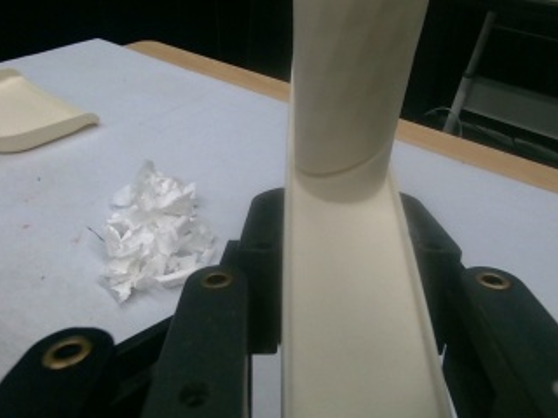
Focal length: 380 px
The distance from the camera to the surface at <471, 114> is 61.6 inches.
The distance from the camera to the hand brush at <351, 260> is 3.1 inches.
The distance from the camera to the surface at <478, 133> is 63.3 inches.
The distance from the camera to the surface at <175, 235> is 11.5 inches.
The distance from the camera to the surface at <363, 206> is 3.5 inches.
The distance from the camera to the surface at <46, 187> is 13.1 inches.
